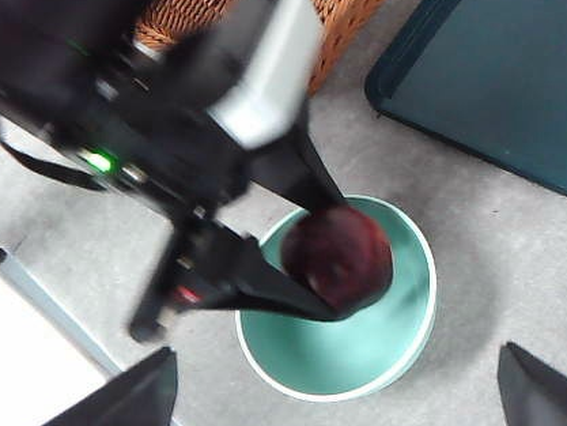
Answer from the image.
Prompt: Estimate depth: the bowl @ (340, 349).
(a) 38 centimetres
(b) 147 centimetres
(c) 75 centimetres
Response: a

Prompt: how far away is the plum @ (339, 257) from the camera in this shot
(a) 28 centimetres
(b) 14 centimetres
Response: a

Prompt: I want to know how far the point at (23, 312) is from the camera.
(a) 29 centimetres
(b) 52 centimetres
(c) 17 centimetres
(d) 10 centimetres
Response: b

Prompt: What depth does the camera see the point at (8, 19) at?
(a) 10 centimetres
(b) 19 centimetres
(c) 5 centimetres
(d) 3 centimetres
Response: b

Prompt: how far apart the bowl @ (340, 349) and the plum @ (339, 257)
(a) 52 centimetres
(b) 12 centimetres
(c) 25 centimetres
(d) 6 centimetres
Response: b

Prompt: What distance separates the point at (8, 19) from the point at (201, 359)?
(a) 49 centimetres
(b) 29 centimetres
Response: b

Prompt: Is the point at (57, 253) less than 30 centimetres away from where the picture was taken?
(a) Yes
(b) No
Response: b

